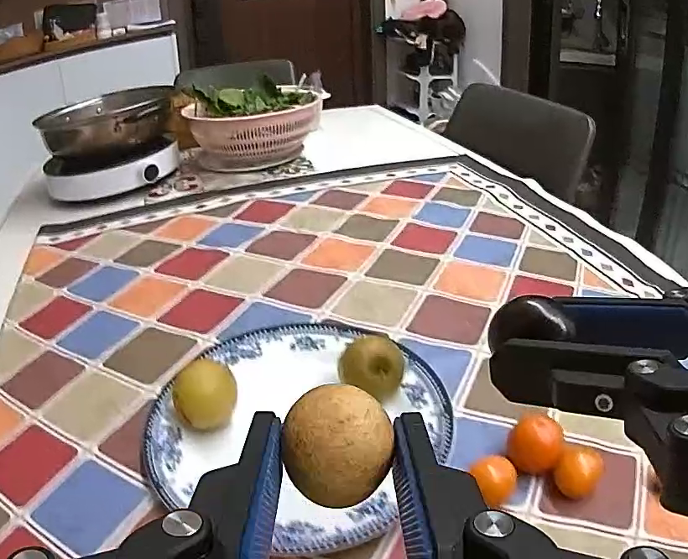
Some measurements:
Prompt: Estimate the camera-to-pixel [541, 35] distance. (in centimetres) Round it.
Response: 180 cm

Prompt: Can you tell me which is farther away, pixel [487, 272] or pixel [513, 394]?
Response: Pixel [487, 272]

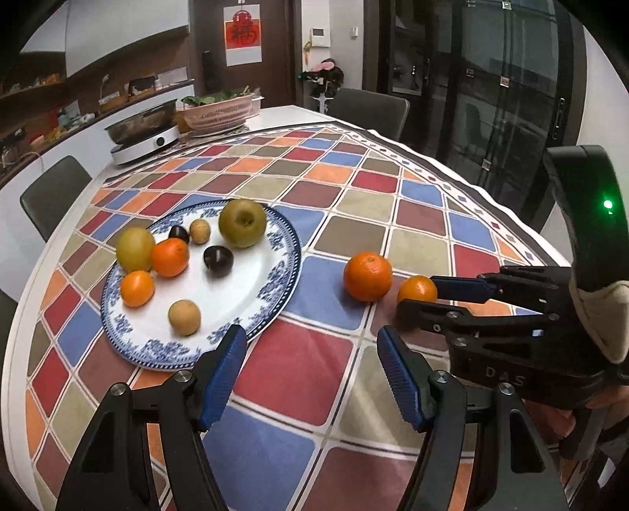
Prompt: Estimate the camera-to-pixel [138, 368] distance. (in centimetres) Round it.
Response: 15 cm

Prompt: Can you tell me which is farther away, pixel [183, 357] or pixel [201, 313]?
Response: Pixel [201, 313]

